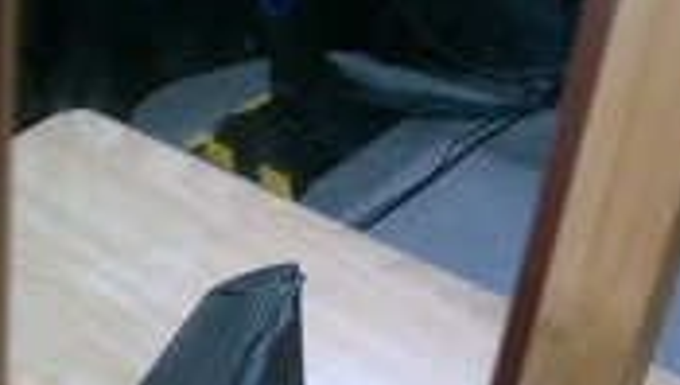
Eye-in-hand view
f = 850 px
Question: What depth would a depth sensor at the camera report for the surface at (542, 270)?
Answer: 13.6 cm

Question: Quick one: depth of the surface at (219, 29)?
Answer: 19.9 cm

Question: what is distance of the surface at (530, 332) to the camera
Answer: 13.9 cm

